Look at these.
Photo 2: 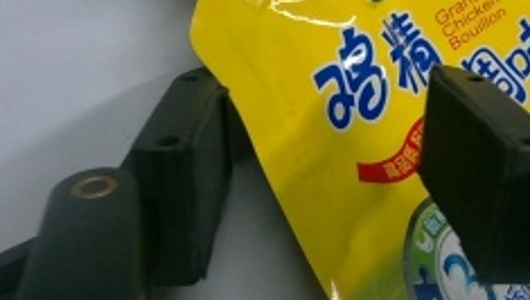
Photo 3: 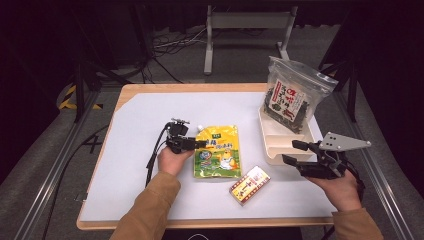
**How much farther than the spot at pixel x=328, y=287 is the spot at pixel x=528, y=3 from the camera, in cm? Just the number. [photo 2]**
5.5

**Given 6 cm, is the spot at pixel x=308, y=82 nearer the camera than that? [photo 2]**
No

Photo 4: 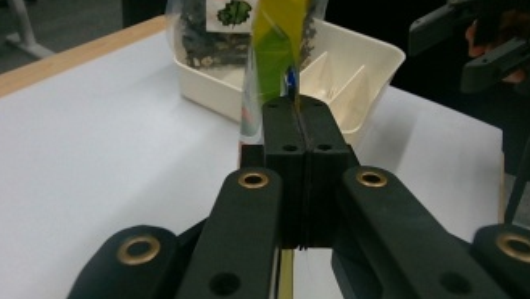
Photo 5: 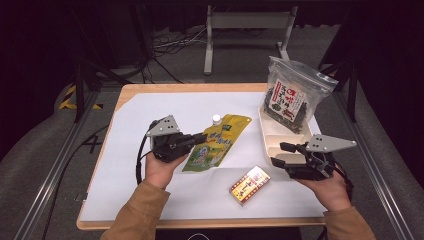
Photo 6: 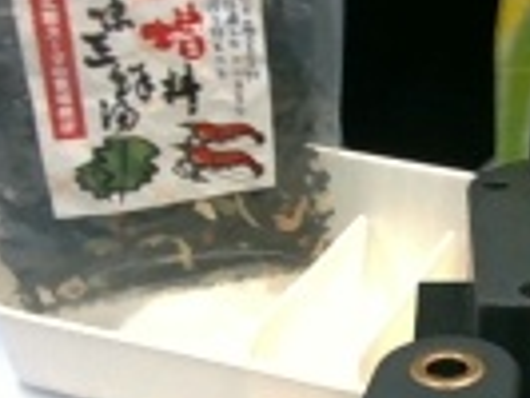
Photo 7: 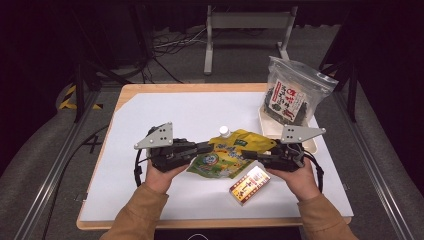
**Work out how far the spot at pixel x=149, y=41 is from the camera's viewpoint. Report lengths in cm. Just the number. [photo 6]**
38.9

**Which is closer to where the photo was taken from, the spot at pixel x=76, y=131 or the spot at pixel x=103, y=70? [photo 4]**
spot at pixel x=76, y=131

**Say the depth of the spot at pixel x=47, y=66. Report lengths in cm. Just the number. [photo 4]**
44.5

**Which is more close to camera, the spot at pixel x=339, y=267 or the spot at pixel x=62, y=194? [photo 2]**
spot at pixel x=62, y=194

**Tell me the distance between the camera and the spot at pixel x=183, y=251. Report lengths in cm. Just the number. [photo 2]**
7.5

